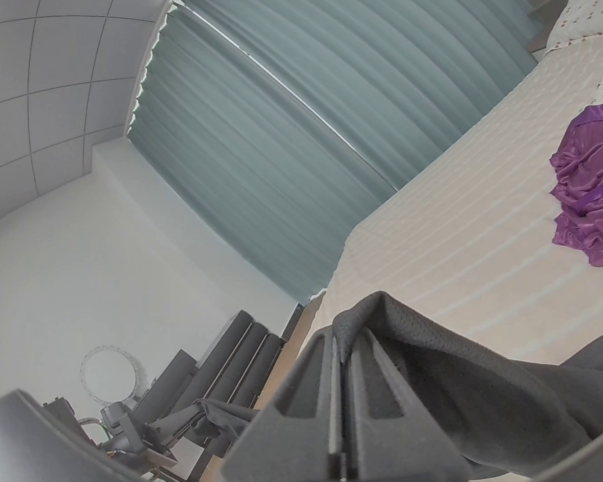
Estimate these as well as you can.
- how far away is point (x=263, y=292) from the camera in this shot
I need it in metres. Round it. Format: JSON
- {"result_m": 2.43}
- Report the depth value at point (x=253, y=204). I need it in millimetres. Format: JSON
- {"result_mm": 2095}
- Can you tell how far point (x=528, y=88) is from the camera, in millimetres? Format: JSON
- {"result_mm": 562}
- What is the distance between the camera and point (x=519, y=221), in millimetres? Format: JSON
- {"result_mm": 360}
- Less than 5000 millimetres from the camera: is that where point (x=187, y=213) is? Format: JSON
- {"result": true}
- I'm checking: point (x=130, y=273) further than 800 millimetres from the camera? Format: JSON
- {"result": true}
